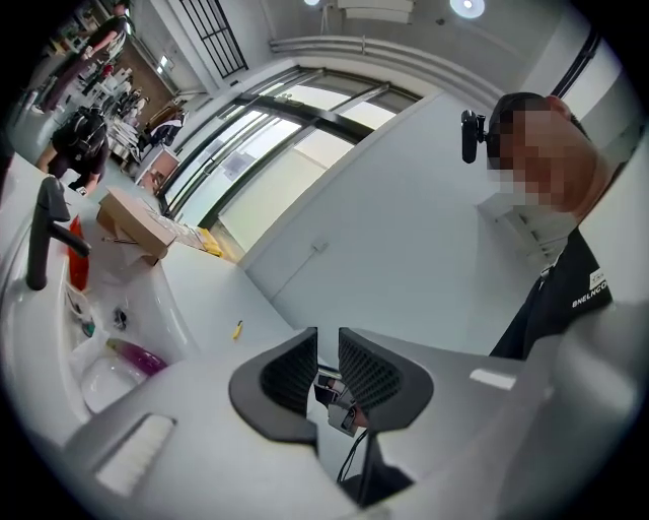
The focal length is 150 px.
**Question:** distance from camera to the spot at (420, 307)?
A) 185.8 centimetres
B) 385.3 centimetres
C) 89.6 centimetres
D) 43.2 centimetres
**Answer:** C

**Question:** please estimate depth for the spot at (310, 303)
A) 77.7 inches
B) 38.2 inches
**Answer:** B

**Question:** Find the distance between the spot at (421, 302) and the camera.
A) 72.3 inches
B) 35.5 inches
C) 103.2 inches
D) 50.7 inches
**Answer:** B

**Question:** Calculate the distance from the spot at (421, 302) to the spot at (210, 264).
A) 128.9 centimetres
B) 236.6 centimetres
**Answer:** A

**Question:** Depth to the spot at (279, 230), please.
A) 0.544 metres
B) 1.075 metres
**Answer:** B

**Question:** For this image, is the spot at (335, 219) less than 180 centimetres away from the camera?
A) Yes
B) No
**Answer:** A

